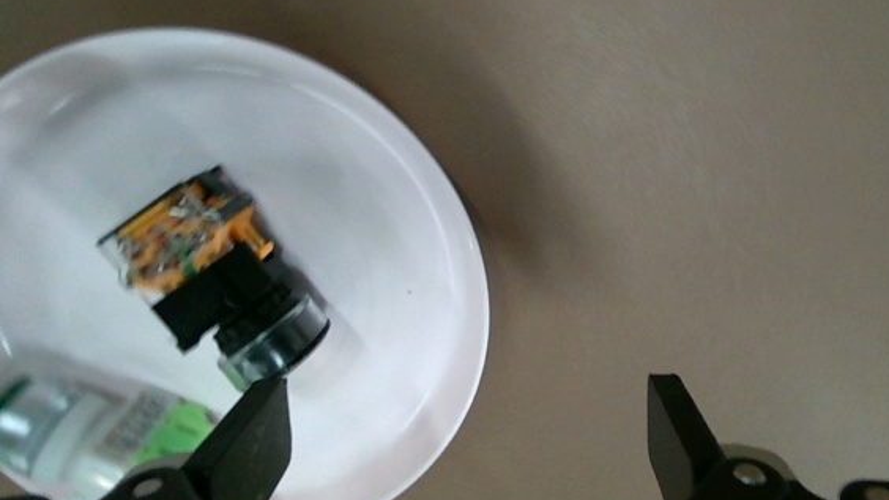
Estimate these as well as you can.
Question: Need to align with the white plate at (x=111, y=119): what's my horizontal and vertical correction?
Answer: Left by 11.8 centimetres and up by 7.0 centimetres

Question: How far ahead along the tool axis is the white plate at (x=111, y=119) from the TCP?
Answer: ~4.3 centimetres

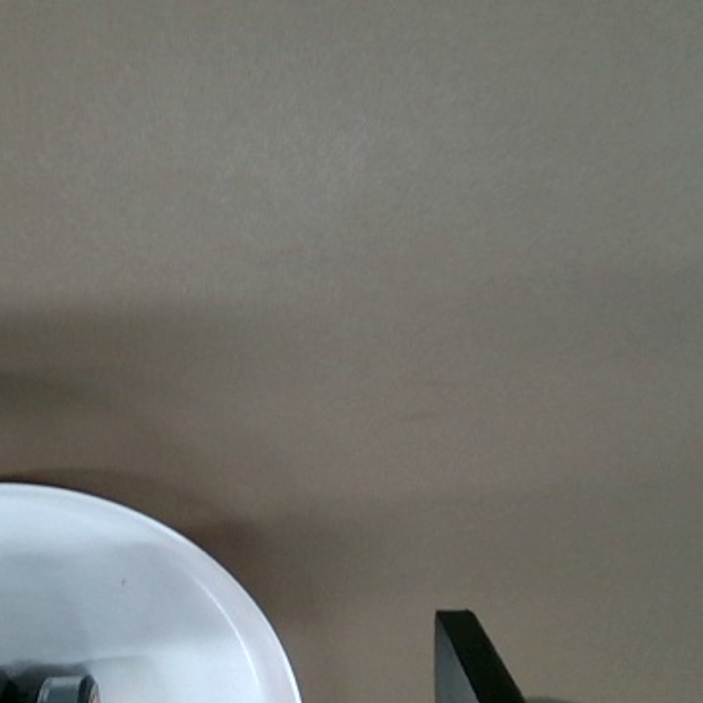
Question: How far ahead along the tool axis is the white plate at (x=79, y=583) from the TCP?
Answer: ~7.1 centimetres

